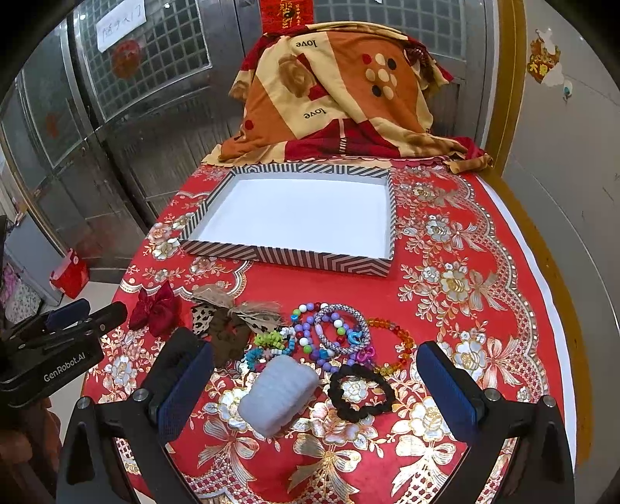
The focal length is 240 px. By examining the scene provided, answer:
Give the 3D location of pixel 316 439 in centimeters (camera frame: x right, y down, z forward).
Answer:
(0.3, 16.5, 19.8)

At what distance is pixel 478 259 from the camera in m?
0.308

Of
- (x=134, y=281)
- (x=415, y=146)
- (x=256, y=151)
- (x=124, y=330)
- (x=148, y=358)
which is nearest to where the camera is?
(x=148, y=358)

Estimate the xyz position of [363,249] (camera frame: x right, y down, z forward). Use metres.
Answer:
(0.073, -0.037, 0.338)

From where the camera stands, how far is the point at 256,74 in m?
0.473

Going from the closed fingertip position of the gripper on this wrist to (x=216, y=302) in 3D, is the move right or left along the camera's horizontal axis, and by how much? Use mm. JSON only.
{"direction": "left", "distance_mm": 118}

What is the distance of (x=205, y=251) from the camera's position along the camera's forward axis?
35.0 cm

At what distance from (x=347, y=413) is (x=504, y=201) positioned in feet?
1.684

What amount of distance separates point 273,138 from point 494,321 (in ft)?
2.012

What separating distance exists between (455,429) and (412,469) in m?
0.176

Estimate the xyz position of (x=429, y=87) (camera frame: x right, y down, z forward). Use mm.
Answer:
(366, -588, 506)

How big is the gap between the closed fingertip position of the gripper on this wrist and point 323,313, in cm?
13.3

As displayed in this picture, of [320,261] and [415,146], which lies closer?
[320,261]

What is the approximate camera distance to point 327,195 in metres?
0.423

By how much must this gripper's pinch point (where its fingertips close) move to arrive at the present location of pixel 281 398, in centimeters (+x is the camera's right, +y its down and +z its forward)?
(-2.9, 7.6, 6.8)

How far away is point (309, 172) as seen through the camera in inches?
17.61

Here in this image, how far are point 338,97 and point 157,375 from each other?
2.140 feet

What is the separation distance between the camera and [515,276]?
27.9 centimetres

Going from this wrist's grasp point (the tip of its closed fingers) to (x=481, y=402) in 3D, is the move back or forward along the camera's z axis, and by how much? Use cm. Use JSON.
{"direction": "back", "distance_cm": 7.1}

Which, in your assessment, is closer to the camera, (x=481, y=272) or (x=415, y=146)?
(x=481, y=272)

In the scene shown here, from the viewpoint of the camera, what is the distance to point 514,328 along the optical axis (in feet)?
0.764

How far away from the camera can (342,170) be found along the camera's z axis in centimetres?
42.7

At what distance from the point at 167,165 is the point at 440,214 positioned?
1082 millimetres

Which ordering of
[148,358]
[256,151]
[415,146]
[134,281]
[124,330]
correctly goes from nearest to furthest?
[148,358] → [124,330] → [134,281] → [415,146] → [256,151]

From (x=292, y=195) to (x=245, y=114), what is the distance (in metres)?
0.342

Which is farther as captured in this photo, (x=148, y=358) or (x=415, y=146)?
(x=415, y=146)

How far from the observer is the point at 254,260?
34.0cm
